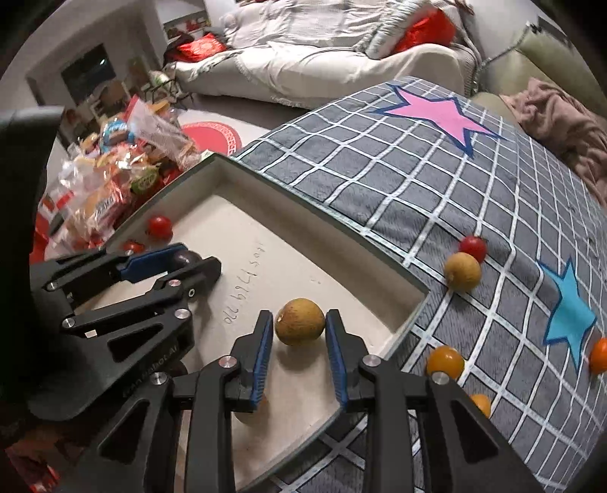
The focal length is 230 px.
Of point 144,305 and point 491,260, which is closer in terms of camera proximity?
point 144,305

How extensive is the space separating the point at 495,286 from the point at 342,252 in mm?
126

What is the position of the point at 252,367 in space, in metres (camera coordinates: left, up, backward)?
(0.016, -0.038, -0.074)

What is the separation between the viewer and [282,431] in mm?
105

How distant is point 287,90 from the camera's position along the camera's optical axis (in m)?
1.017

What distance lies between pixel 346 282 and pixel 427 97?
0.401 meters

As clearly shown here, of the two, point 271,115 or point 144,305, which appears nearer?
point 144,305

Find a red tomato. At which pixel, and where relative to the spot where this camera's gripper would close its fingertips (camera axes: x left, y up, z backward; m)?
(474, 247), offset (-0.123, 0.045, -0.001)

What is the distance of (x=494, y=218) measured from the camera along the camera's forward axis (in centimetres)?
15.9

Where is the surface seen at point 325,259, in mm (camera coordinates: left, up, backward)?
(-18, 0, -152)

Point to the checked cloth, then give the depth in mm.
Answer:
(379,182), 194 mm

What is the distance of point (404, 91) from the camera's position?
30.7 centimetres

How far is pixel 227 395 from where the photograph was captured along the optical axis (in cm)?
6.2

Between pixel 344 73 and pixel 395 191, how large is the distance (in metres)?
0.913

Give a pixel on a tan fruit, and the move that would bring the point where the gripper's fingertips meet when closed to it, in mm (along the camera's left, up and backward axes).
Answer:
(462, 271), offset (-104, 28, 7)

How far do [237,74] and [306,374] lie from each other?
5.591 feet

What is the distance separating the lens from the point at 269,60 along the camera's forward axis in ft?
3.168

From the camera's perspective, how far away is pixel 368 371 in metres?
0.070

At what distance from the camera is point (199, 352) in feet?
0.439

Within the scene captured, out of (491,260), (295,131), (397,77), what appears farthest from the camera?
(397,77)
